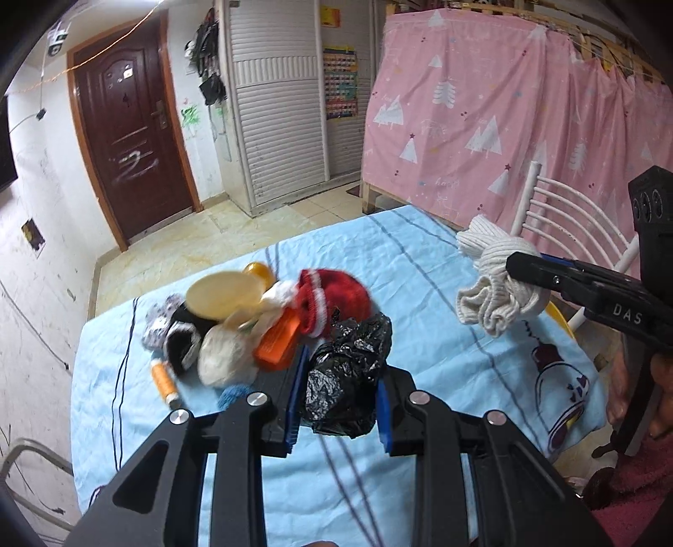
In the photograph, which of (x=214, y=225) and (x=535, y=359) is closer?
(x=535, y=359)

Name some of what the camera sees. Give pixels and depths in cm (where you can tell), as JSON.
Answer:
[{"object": "white chair", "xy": [563, 211]}, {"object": "crumpled black plastic bag", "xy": [347, 375], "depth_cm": 9.3}, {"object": "blue tablecloth", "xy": [420, 269], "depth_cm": 30.8}]

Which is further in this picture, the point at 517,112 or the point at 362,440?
the point at 517,112

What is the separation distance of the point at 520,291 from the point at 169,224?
2.593 m

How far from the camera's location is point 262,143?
1.604 metres

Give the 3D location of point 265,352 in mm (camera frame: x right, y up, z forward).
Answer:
(-60, -55, 203)

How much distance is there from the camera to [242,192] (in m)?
1.803

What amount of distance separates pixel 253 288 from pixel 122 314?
226mm

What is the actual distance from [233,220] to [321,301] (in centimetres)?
199.1

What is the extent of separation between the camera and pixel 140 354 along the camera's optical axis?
219 mm

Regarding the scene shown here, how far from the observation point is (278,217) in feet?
6.265

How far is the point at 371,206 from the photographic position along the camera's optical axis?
1855 millimetres

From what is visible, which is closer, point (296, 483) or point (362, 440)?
point (296, 483)

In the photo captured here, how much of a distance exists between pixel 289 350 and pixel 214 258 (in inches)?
62.78

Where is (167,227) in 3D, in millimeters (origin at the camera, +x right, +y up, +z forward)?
(-1575, 547, 1960)

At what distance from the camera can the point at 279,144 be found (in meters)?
1.694

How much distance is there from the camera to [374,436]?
17.0 cm

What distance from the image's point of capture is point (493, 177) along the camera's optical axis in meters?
1.041
